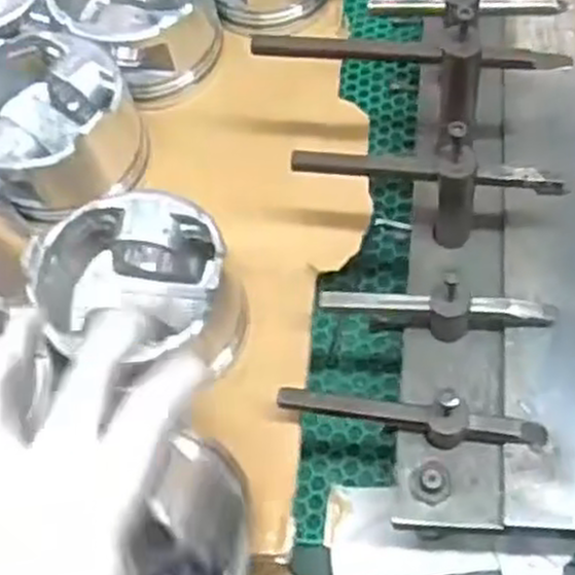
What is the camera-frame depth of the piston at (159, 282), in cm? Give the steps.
Edge pixels: (26, 287), (243, 287)
True size across the line of sight ≈ 12.2 cm
Size in pixels = 243 - 26 = 217 px
Focal length ≈ 820 px
Depth = focal length × true size / size in pixels = 820 × 12.2 / 217 = 46.1 cm
